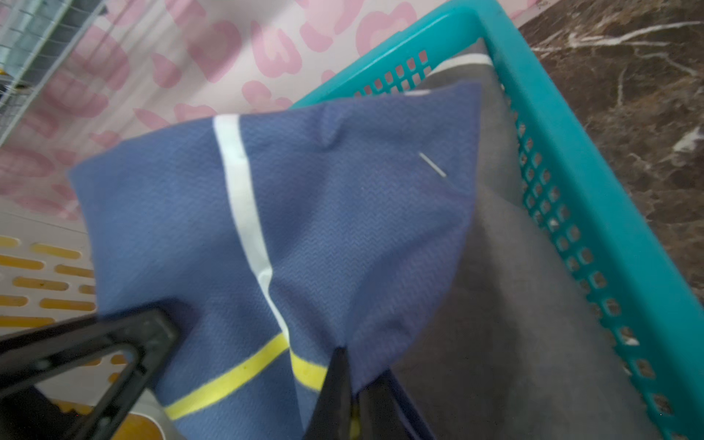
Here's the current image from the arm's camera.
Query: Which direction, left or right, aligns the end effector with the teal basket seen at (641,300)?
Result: right
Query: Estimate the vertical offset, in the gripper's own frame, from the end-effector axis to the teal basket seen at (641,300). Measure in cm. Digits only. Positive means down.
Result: -2.4
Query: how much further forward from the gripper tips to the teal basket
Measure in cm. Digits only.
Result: 0.6
